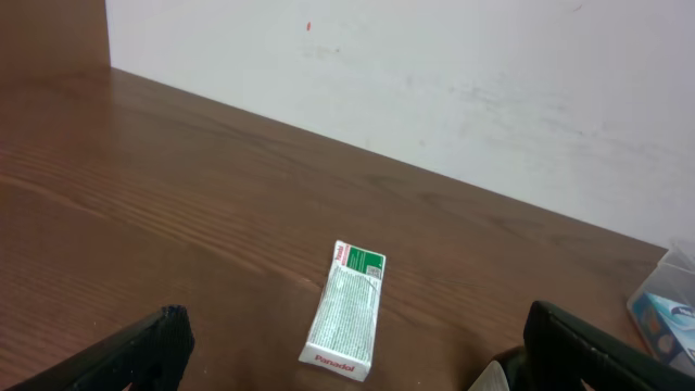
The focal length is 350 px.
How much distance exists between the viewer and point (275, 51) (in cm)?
57.5

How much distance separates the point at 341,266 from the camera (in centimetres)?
31.2

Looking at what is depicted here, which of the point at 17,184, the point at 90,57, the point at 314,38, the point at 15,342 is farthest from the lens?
the point at 90,57

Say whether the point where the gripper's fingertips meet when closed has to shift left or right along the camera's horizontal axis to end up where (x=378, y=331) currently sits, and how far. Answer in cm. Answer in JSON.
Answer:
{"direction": "right", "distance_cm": 2.5}

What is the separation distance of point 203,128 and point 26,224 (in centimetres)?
27.3

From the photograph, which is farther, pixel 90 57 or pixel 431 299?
pixel 90 57

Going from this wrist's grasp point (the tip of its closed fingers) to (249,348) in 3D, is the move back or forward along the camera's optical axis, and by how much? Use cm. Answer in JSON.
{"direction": "forward", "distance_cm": 16.6}

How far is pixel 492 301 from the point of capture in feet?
1.230

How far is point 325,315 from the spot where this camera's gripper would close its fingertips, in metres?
0.180

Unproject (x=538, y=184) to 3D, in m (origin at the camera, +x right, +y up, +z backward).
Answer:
(0.312, 0.021, -0.585)

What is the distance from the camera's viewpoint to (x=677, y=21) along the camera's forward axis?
0.452m

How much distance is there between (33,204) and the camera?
323mm

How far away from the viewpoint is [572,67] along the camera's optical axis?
0.496m

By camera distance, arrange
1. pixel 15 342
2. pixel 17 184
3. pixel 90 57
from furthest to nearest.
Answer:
pixel 90 57
pixel 17 184
pixel 15 342

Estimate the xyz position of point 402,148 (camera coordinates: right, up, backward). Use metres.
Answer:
(0.088, 0.082, -0.603)

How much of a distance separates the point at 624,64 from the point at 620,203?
0.223 m

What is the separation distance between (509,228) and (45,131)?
624mm

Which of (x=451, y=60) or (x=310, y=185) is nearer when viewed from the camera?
(x=310, y=185)

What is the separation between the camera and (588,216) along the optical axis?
0.594 metres

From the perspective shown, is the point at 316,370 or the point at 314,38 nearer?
the point at 316,370

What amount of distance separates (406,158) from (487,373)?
16.40 inches

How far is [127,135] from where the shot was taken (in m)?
0.465

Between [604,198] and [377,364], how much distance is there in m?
0.510

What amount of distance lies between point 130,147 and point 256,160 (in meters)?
0.156

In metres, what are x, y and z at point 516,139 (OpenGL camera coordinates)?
(0.263, 0.090, -0.558)

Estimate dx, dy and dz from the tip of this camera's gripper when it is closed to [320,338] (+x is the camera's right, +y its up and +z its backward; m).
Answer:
(-0.021, -0.068, -0.157)

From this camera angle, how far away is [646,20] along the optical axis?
0.457m
